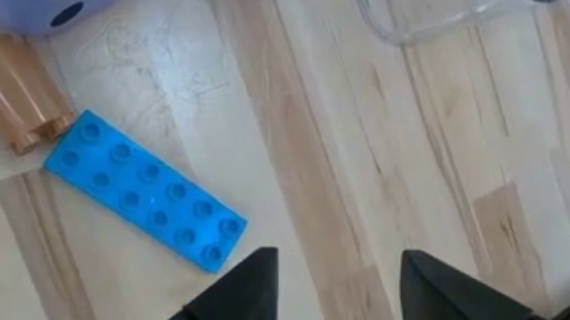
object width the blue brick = 0.031 m
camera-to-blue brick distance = 0.236 m
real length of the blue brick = 0.096 m
